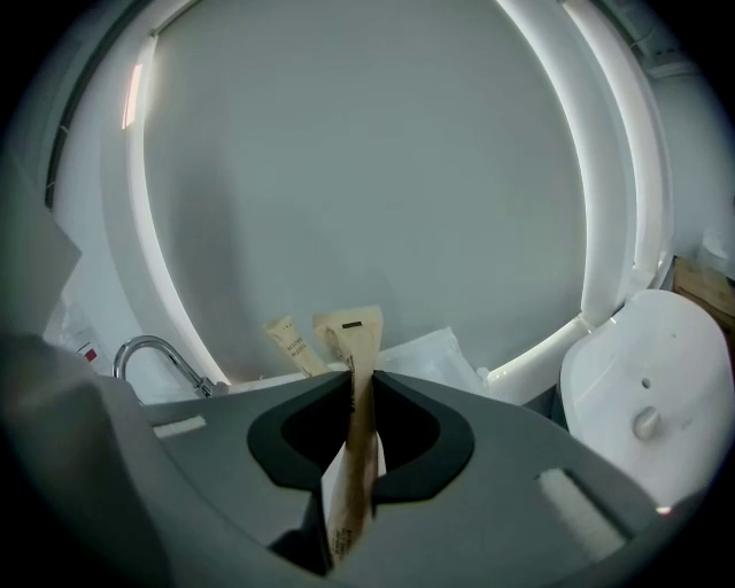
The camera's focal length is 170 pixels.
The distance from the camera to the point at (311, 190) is 33.8 centimeters.
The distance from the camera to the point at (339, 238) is 37.8 centimeters.
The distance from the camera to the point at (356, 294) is 42.3 centimeters.
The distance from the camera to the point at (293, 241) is 37.3 centimeters.
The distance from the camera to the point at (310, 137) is 29.6 centimeters.
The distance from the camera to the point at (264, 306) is 42.0 centimeters.
